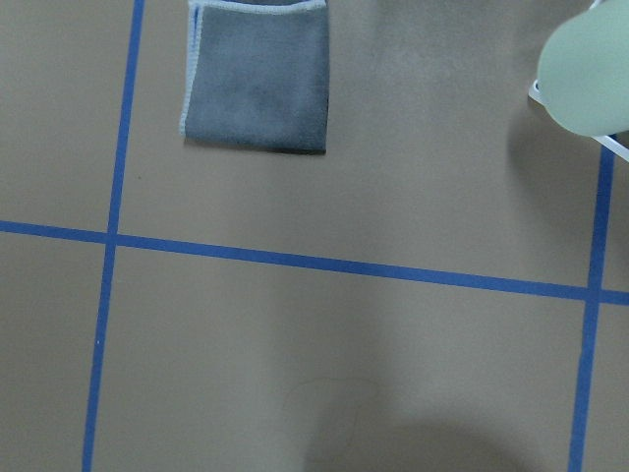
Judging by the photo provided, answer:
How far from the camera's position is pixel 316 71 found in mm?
372

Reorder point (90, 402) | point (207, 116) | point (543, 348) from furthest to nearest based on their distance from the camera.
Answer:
1. point (90, 402)
2. point (207, 116)
3. point (543, 348)

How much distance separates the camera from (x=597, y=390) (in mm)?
342

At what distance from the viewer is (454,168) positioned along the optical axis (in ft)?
1.19

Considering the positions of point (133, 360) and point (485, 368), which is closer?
point (485, 368)

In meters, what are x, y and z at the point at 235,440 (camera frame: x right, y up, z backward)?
(-0.068, -0.175, -0.386)

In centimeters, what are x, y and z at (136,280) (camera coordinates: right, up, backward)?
(-15.9, -4.1, -40.2)

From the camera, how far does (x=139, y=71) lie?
1.327 feet

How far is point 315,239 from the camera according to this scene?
14.87 inches

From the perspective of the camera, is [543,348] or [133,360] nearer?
[543,348]

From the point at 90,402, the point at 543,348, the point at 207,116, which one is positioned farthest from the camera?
the point at 90,402

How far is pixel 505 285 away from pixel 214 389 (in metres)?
0.26

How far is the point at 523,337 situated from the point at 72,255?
1.283ft

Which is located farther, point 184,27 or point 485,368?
point 184,27

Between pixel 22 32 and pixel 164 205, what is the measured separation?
0.22 m

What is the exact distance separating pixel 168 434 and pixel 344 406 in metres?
0.16

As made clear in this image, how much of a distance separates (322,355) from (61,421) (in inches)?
9.82

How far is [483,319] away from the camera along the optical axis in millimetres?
356

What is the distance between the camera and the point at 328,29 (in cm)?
37.8

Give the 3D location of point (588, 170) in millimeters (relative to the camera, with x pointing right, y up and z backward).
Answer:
(207, 49, -345)

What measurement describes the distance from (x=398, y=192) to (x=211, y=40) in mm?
204

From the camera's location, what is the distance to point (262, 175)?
385 mm

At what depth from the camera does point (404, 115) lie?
36.8 centimetres
